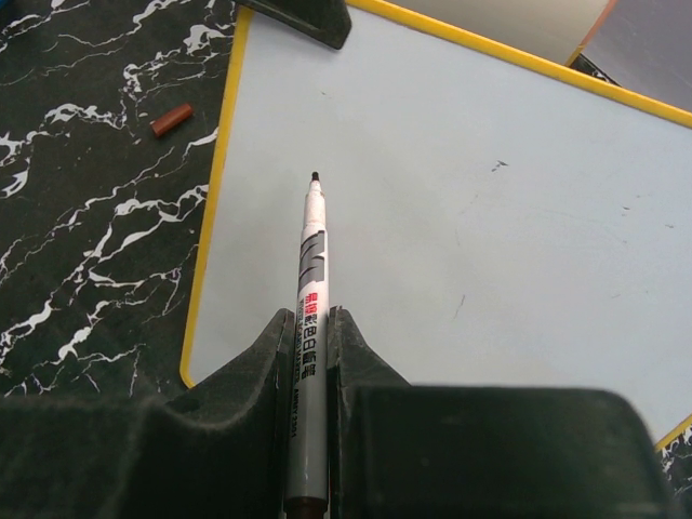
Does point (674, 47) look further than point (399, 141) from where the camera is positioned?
Yes

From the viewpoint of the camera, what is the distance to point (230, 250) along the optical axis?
0.28 m

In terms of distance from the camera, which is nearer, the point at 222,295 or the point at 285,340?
the point at 285,340

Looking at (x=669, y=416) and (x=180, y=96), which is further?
(x=180, y=96)

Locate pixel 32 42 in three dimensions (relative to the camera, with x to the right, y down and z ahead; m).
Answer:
(-0.285, -0.198, 0.419)

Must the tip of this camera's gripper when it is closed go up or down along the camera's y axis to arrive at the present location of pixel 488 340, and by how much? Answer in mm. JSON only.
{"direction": "down", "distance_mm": 31}

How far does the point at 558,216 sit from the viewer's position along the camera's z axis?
0.25m

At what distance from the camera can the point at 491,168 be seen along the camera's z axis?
24.0 cm

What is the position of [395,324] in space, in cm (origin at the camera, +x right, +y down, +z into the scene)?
(3.1, 4.2, 29.8)

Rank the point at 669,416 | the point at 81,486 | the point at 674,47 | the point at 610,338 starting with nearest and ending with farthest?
the point at 81,486 < the point at 610,338 < the point at 669,416 < the point at 674,47

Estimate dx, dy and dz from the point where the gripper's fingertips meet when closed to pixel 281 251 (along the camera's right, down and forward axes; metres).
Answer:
(-0.027, -0.024, 0.128)

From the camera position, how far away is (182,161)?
16.40 inches

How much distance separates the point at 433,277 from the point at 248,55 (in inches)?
6.11

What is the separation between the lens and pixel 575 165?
0.765 feet

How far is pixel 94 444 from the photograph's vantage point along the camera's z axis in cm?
3.1

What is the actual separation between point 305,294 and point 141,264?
28.0 cm

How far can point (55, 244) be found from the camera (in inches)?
14.54

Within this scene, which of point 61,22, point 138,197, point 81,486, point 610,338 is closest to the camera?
point 81,486

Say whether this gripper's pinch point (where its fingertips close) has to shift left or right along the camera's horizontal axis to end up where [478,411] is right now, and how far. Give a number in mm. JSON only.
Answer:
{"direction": "right", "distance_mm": 20}

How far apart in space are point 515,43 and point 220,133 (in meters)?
0.22

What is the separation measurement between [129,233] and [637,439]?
40.9 cm

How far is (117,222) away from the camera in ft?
1.27

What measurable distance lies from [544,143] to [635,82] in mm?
472

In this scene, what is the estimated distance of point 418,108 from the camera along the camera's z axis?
22.8 cm

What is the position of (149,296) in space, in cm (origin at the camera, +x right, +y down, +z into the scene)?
(-15.9, 3.0, 37.4)

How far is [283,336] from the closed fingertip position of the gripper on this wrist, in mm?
30
